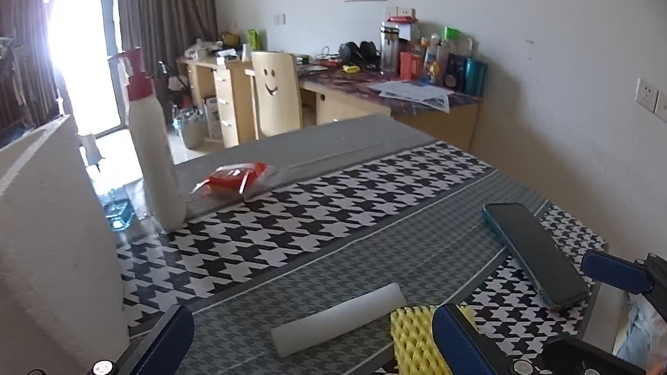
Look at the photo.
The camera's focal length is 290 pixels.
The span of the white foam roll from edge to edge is 22 millimetres.
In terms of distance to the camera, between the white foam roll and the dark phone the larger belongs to the dark phone.
